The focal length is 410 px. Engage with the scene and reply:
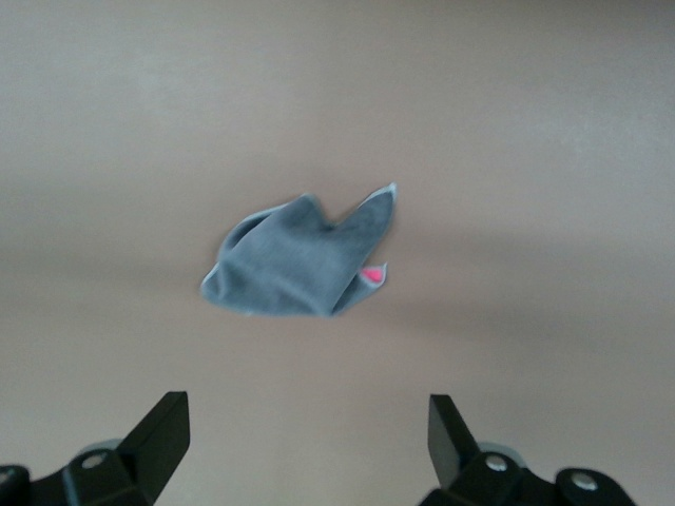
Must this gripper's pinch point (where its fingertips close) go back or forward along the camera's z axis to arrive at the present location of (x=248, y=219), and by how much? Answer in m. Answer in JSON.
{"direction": "forward", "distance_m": 0.318}

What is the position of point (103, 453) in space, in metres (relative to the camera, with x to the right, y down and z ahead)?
(-0.064, 0.054, 0.110)

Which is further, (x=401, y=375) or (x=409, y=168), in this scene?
(x=401, y=375)

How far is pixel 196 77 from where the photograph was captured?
44.6 cm

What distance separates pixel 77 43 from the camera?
1.441 ft

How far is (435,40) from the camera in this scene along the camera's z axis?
43.4cm

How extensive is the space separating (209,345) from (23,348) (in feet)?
0.803

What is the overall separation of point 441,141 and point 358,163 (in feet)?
0.318

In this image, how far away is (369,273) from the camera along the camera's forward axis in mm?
498

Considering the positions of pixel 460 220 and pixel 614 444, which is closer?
pixel 460 220

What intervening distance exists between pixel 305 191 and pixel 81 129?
0.865 feet

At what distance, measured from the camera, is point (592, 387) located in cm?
53.0

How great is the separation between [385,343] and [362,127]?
26.6cm

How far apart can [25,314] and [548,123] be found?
26.61 inches

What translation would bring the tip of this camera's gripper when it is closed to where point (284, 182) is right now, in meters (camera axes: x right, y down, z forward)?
(-0.054, -0.143, 0.311)

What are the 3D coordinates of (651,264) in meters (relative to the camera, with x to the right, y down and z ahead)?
(0.377, 0.011, 0.490)

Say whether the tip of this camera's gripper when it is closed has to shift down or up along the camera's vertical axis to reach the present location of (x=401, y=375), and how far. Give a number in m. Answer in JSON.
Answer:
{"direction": "down", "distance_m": 0.098}

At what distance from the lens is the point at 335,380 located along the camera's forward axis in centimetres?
53.3

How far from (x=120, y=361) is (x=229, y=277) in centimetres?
19.6

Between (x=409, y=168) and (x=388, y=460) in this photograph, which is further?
(x=388, y=460)

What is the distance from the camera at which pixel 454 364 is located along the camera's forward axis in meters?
0.525

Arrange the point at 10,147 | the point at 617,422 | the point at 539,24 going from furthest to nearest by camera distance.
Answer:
the point at 617,422
the point at 10,147
the point at 539,24

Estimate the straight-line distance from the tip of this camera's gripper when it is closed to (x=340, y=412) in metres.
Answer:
0.410

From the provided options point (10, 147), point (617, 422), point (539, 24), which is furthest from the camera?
point (617, 422)

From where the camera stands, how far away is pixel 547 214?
0.478 metres

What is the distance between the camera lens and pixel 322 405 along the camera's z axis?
0.542m

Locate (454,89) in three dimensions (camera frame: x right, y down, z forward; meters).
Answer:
(0.125, -0.182, 0.446)
